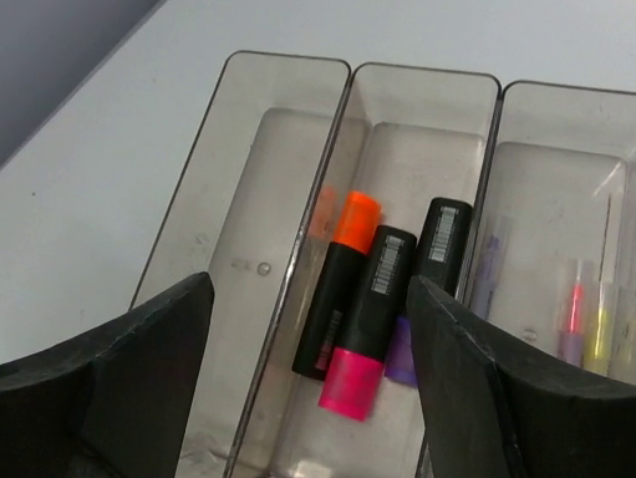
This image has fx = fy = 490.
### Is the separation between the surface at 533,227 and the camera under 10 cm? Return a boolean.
false

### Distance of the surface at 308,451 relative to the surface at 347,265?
approx. 10.2 cm

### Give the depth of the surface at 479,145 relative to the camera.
approx. 29.4 cm

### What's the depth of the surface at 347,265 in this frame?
approx. 26.6 cm

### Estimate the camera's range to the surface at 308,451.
approx. 26.5 cm

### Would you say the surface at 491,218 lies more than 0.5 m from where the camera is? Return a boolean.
false

